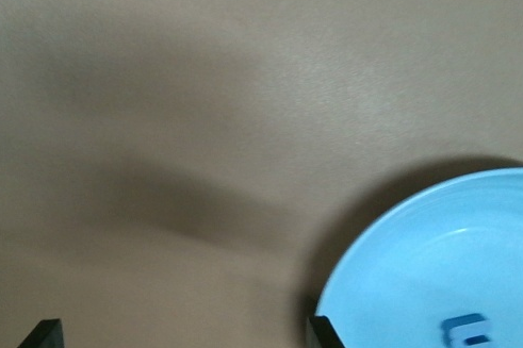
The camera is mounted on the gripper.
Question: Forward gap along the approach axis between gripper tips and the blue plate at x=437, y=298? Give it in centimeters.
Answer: I'd say 7.3 centimeters.

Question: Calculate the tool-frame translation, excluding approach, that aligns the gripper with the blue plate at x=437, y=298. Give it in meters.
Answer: It's 0.143 meters to the right and 0.023 meters down.

